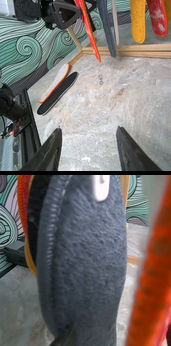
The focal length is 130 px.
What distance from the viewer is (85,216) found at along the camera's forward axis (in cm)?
7.7

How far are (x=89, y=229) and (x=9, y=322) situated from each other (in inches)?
13.07

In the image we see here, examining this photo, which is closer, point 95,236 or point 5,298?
point 95,236

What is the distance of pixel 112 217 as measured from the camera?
0.085m

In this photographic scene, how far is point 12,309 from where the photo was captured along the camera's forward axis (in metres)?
0.358

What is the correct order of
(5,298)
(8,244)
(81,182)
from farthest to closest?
1. (8,244)
2. (5,298)
3. (81,182)

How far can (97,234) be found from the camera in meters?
0.083

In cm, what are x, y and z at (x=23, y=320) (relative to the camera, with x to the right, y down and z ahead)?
(-12.9, 12.3, 33.4)

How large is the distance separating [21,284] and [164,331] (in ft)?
1.321

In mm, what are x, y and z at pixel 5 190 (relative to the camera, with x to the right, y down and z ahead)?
(-222, -193, 443)

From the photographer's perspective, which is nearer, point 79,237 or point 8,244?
point 79,237

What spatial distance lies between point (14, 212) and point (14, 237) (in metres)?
0.076

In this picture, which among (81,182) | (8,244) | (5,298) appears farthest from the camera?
(8,244)

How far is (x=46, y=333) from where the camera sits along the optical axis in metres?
0.303

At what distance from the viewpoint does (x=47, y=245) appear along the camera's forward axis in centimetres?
7.6

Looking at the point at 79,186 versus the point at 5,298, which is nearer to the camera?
the point at 79,186

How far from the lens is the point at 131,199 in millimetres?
659

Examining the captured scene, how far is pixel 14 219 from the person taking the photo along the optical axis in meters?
0.488

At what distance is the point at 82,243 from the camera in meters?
0.081

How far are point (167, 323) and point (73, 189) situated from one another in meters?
0.095

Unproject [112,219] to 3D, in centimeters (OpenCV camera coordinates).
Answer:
(1.8, -2.6, 8.5)
